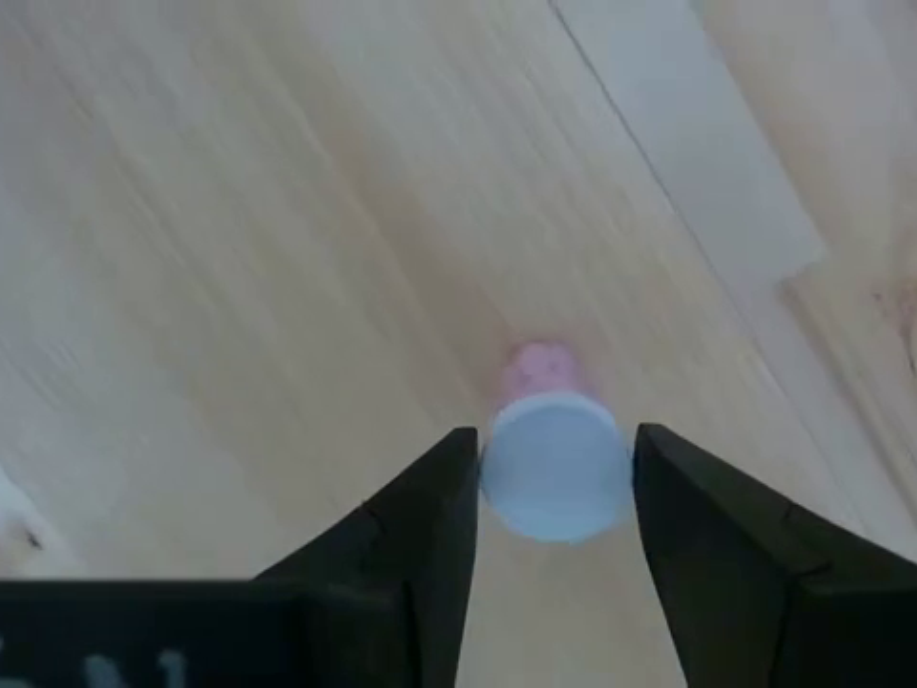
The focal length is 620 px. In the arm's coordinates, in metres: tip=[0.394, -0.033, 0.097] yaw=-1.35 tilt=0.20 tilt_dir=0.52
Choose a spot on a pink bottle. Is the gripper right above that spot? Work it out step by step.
Pink bottle: pixel (549, 459)
Going straight down, the gripper lands at: (556, 451)
Error right in the picture ≈ -0.002 m
Error up in the picture ≈ 0.000 m
Picture right, in the arm's axes = (cos(yaw), sin(yaw)) = (cos(-1.35), sin(-1.35)) = (0.219, -0.976)
Picture up, in the arm's axes = (-sin(yaw), cos(yaw)) = (0.976, 0.219)
Move = error right * picture right + error up * picture up = -0.002 * (0.219, -0.976) + 0.000 * (0.976, 0.219) = (0.000, 0.002) m
Goal = tip + move = (0.394, -0.033) + (0.000, 0.002) = (0.394, -0.031) m
Distance to move = sqrt(0.000^2 + 0.002^2) = 0.002 m
Lined up (within 0.02 m)? 0.002 < 0.02, so yes
